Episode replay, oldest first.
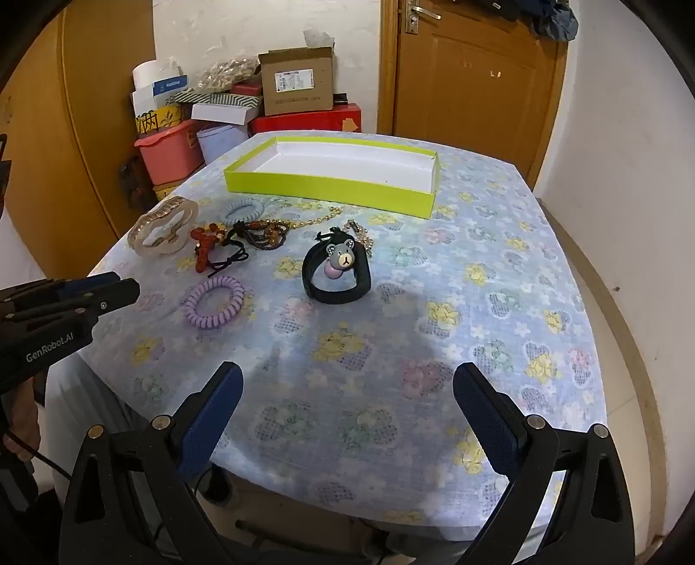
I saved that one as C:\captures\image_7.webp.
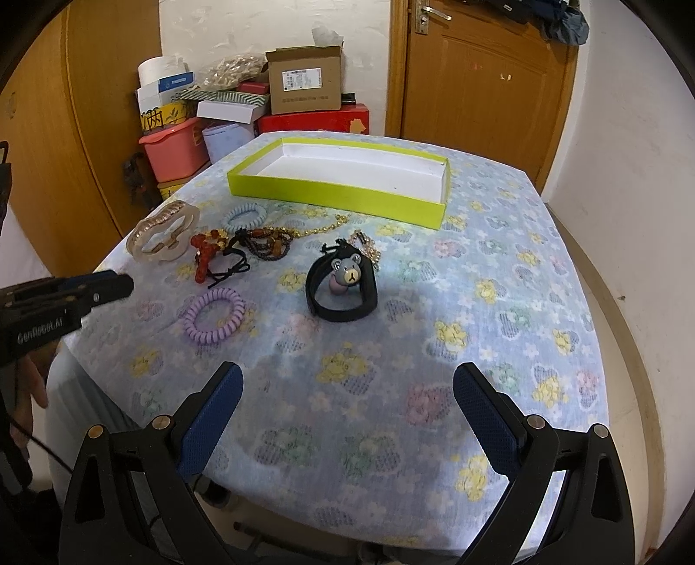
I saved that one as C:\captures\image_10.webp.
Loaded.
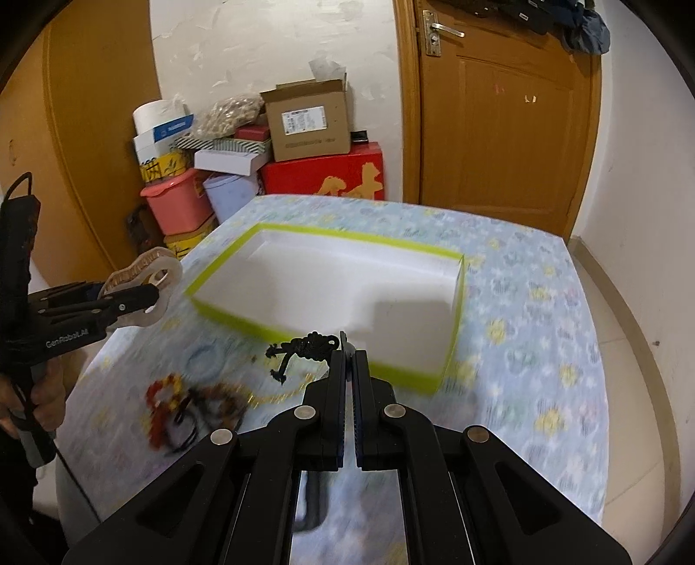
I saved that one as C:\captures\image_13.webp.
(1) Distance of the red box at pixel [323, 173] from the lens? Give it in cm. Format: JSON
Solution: {"estimate_cm": 80.2}
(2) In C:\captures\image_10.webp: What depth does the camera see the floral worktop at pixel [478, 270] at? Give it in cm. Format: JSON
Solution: {"estimate_cm": 23.6}
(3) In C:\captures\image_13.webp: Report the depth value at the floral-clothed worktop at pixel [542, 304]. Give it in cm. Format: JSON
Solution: {"estimate_cm": 24.6}
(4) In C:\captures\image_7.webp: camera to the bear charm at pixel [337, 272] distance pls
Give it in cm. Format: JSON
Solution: {"estimate_cm": 22.3}
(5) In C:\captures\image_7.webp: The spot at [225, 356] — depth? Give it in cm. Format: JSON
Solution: {"estimate_cm": 17.6}
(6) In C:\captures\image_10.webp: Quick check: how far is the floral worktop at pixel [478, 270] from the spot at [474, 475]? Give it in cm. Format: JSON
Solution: {"estimate_cm": 18.3}
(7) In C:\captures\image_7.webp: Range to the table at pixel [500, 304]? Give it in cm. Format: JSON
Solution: {"estimate_cm": 20.7}
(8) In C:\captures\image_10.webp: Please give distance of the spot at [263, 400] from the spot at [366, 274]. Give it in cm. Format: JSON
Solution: {"estimate_cm": 11.9}
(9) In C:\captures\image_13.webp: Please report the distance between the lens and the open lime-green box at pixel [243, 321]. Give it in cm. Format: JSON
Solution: {"estimate_cm": 23.8}
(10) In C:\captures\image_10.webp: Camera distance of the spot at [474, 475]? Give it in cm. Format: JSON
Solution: {"estimate_cm": 12.2}
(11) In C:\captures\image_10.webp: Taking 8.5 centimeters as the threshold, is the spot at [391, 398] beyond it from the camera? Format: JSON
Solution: {"estimate": true}
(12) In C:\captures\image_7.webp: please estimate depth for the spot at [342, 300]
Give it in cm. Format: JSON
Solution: {"estimate_cm": 20.6}
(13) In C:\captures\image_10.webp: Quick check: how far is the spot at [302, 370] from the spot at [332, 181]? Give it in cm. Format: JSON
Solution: {"estimate_cm": 26.6}
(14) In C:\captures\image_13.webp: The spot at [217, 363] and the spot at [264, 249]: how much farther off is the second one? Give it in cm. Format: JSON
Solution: {"estimate_cm": 13.2}
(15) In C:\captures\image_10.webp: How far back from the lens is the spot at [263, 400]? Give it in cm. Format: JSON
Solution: {"estimate_cm": 15.8}
